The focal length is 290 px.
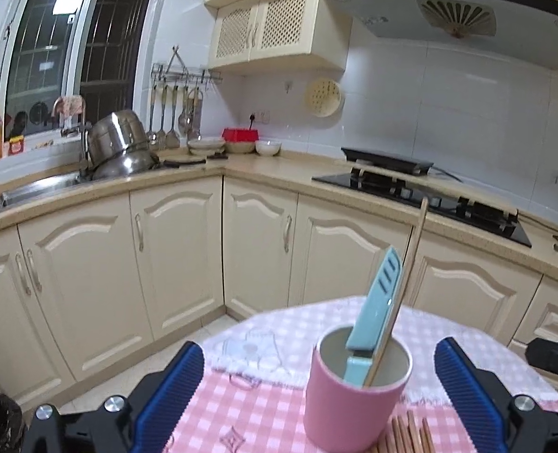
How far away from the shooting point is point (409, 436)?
214mm

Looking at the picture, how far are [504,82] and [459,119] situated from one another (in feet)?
0.99

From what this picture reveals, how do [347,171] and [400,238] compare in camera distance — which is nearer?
[400,238]

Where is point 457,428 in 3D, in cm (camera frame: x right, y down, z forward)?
(19.3, 22.0, 21.3)

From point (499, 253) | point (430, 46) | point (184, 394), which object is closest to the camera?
point (184, 394)

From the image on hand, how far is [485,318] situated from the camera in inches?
24.80

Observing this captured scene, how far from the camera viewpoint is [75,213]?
767 millimetres

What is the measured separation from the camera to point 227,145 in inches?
65.33

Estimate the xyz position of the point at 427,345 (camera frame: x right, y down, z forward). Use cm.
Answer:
(21.3, 17.0, 35.0)

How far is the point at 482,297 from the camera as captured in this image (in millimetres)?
632

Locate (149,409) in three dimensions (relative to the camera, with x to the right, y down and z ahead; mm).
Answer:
(-41, 52, 67)

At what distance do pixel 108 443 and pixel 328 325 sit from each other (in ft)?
1.24

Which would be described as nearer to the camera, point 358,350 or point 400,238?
point 358,350

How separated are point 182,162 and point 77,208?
19.03 inches

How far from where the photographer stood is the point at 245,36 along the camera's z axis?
132.4 cm

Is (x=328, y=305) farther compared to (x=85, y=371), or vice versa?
(x=85, y=371)

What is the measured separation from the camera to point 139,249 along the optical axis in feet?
3.27

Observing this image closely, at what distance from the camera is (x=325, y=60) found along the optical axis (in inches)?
47.38

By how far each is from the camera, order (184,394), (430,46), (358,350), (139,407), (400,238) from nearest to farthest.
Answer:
(139,407) → (184,394) → (358,350) → (400,238) → (430,46)

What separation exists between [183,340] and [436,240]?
1.17m

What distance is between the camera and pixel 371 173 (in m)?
0.99

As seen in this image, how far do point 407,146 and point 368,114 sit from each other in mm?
258

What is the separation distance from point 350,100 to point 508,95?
2.583ft
